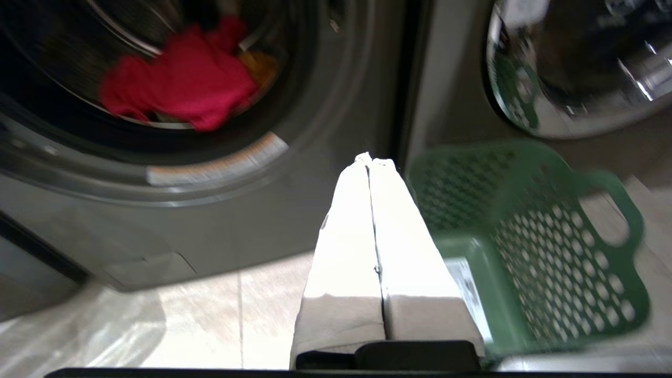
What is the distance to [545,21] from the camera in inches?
18.05

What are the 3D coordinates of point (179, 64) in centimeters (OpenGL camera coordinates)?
(-27.1, 22.5, -59.0)

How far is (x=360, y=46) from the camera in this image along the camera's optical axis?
47.8 centimetres

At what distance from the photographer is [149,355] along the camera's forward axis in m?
0.718

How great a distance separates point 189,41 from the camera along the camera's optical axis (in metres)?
0.600

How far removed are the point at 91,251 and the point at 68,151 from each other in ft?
0.766

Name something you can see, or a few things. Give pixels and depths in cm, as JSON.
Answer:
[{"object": "red-pink garment", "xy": [184, 79], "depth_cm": 58.7}, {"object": "green laundry basket", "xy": [525, 210], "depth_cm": 70.5}]

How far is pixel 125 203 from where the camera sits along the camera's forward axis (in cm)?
56.4

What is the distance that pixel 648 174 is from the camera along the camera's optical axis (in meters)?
0.928

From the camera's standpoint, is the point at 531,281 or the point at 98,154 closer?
the point at 98,154

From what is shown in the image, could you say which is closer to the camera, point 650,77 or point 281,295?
point 650,77

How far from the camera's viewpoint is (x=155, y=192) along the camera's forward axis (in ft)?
1.917

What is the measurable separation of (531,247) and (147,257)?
0.788 metres

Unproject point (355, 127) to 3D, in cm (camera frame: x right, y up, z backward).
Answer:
(3.4, 11.3, -57.6)

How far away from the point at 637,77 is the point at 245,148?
68.7 cm

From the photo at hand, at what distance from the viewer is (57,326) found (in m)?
0.758

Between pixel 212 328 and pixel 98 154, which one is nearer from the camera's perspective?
pixel 98 154

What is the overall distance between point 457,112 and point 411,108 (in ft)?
0.253
